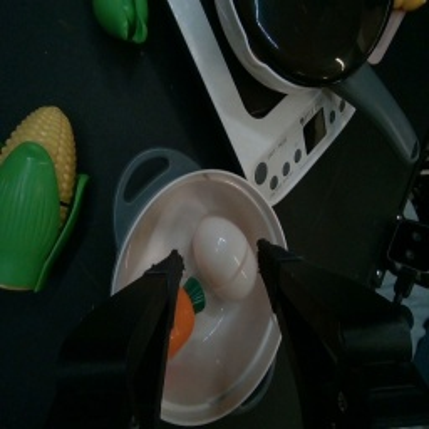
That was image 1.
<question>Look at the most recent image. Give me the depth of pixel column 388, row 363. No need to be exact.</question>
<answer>approx. 72 mm</answer>
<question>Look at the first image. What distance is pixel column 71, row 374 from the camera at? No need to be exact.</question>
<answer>approx. 68 mm</answer>
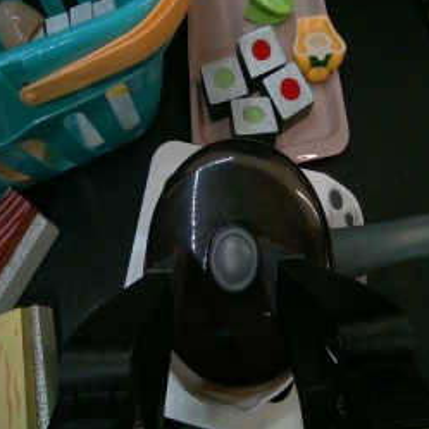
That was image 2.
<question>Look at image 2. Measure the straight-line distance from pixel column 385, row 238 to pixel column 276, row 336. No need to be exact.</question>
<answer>approx. 111 mm</answer>
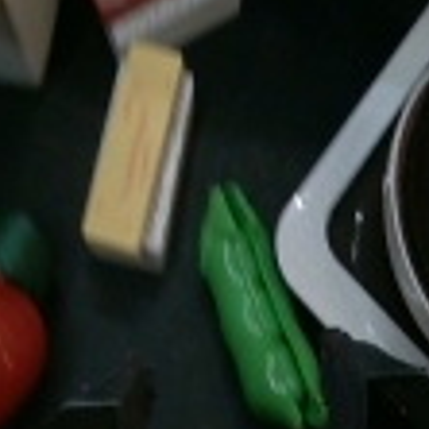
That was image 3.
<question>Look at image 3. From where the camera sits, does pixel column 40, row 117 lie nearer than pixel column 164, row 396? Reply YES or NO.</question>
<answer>NO</answer>
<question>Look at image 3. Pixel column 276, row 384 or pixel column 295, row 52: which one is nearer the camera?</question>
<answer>pixel column 276, row 384</answer>
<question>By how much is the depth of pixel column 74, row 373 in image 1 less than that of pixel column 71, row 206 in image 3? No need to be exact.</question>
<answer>243 mm</answer>
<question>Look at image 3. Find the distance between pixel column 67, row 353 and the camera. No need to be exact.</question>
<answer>approx. 289 mm</answer>
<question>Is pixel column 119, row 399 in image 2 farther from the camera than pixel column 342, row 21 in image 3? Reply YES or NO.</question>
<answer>NO</answer>
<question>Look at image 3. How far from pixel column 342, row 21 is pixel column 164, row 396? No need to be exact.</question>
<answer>approx. 180 mm</answer>
